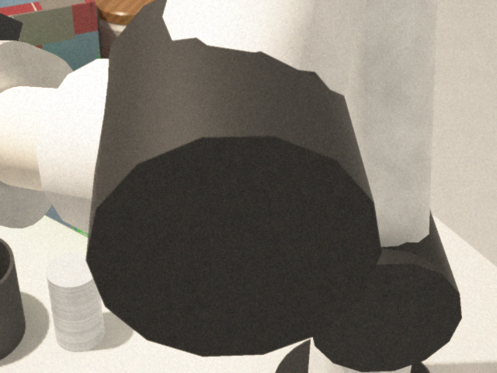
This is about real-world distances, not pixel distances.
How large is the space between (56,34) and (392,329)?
1.670 ft

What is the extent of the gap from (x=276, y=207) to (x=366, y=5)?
0.721 ft

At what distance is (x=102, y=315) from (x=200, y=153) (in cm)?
55.1

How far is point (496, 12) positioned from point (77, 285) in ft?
8.449

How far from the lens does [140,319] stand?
1.111 feet

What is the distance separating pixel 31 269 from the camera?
0.898 m

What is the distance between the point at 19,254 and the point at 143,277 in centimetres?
61.6

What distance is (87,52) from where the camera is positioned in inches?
38.97

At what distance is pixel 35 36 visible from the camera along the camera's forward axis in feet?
3.137

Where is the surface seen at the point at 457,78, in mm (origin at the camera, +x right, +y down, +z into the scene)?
(604, -312, 2750)

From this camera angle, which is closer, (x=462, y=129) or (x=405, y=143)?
(x=405, y=143)

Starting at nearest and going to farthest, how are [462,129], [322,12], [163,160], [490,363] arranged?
[163,160], [322,12], [490,363], [462,129]

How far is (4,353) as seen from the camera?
0.806m

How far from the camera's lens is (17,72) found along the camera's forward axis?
1.493ft

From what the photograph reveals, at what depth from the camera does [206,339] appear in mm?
347

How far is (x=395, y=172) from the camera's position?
22.39 inches

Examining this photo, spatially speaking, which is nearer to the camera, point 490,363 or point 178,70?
point 178,70

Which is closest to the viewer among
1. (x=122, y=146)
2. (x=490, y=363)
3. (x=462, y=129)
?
(x=122, y=146)

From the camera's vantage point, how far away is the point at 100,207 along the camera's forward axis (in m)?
0.307

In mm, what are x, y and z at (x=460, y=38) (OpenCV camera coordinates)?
(655, -456, 2940)

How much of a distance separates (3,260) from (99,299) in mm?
95

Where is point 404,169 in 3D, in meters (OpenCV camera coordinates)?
(0.093, -0.010, 0.570)

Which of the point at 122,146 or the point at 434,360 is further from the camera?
the point at 434,360
